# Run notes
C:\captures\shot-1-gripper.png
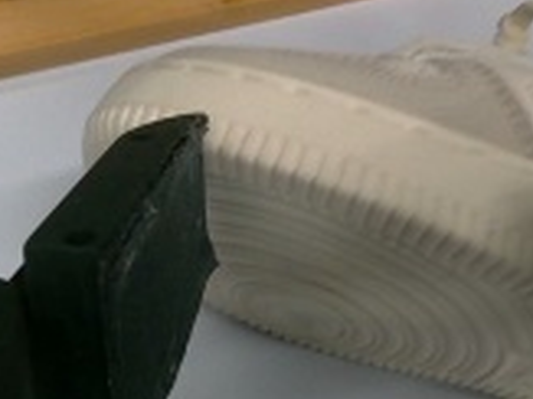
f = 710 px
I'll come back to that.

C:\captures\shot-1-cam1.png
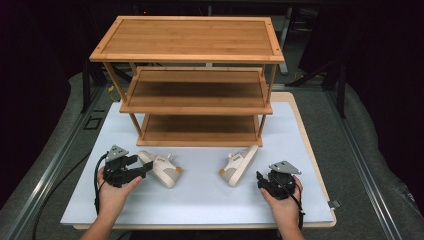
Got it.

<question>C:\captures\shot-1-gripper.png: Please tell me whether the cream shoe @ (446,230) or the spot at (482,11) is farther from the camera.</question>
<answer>Comparing the spot at (482,11) and the cream shoe @ (446,230), the more distant object is the spot at (482,11).</answer>
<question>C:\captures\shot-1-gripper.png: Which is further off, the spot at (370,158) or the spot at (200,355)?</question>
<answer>Comparing the spot at (200,355) and the spot at (370,158), the more distant object is the spot at (200,355).</answer>
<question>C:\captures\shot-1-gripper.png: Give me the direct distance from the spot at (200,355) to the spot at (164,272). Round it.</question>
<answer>The actual distance between the spot at (200,355) and the spot at (164,272) is close to 4 inches.</answer>
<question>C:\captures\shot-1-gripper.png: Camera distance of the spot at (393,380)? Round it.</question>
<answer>The spot at (393,380) is at a depth of 7 inches.</answer>
